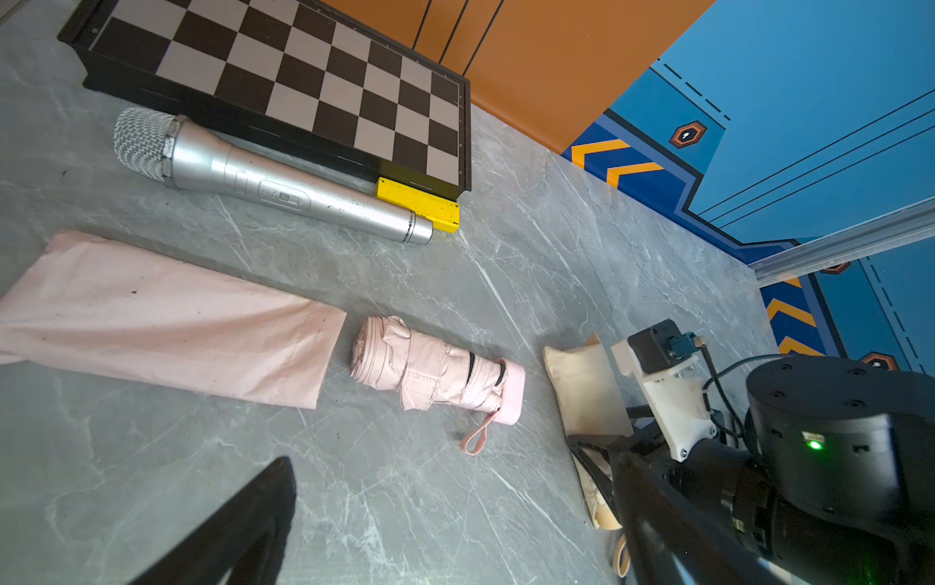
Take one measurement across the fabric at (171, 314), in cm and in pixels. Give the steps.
Actual span ≈ 7.6 cm
Edges: (161, 384), (179, 261)
Apparent span = sqrt((179 - 161)^2 + (384 - 261)^2) = 124 px
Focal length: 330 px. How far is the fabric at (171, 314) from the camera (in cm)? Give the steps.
Depth = focal length * actual span / apparent span = 330 * 7.6 / 124 = 20.2 cm
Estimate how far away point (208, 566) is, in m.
0.063
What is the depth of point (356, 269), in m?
0.302
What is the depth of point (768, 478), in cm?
21.7
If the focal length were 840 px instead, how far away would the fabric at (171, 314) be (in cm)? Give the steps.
Depth = focal length * actual span / apparent span = 840 * 7.6 / 124 = 51.5 cm
